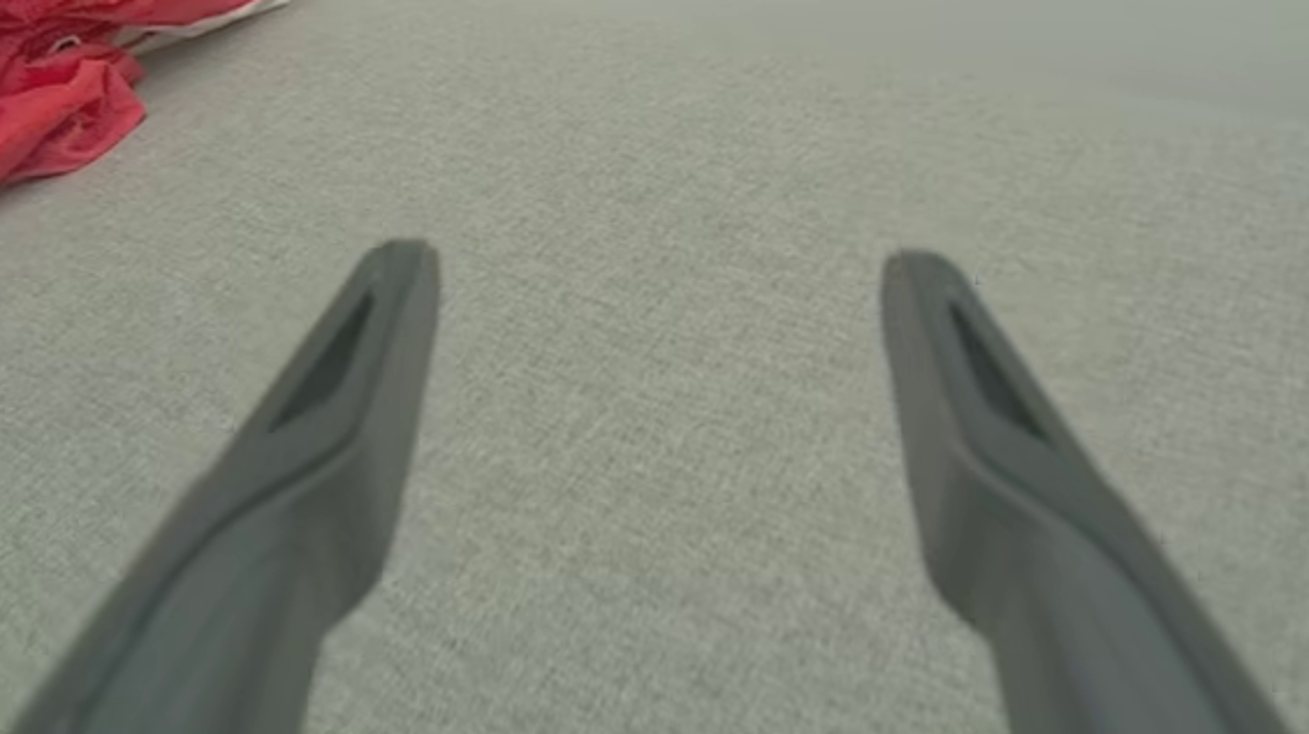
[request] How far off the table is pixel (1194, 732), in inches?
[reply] 4.4 inches
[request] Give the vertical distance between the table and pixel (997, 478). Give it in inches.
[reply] 4.3 inches
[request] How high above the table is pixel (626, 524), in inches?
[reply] 0.0 inches
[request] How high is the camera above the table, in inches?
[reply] 6.8 inches
